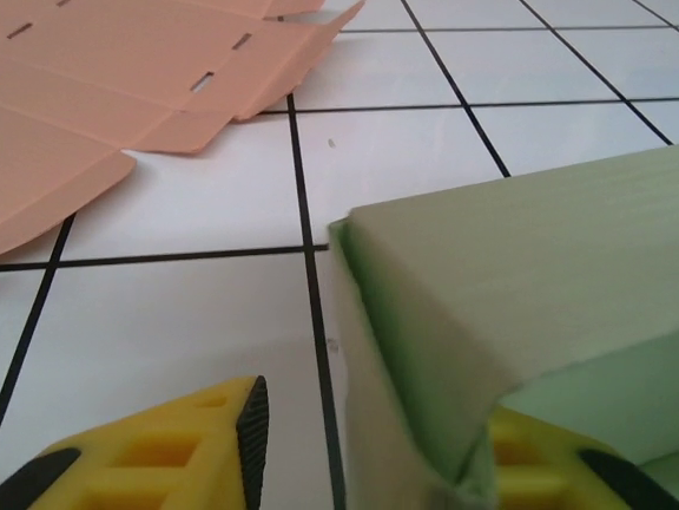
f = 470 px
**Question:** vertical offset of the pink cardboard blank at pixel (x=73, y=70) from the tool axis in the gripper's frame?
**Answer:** The gripper should go 3.4 centimetres up.

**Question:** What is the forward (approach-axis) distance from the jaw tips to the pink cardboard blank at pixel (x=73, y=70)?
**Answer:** 22.1 centimetres in the pointing direction.

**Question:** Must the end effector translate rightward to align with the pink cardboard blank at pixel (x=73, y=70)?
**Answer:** No.

